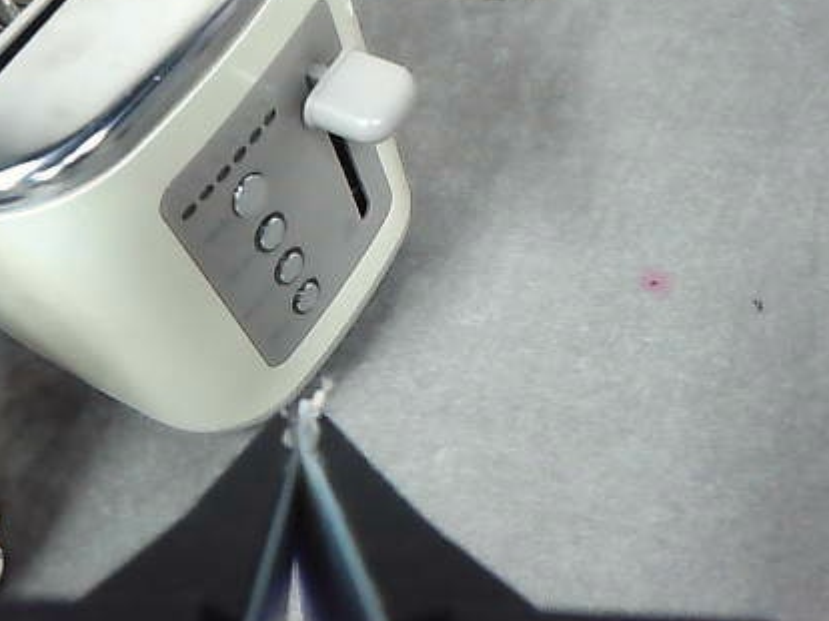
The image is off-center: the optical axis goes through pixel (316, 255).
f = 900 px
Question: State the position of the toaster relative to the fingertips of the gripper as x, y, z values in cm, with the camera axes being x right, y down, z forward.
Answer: (-6.7, -8.3, 10.6)

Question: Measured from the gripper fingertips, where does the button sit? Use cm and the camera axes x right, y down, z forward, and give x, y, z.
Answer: (1.3, -7.2, 12.8)

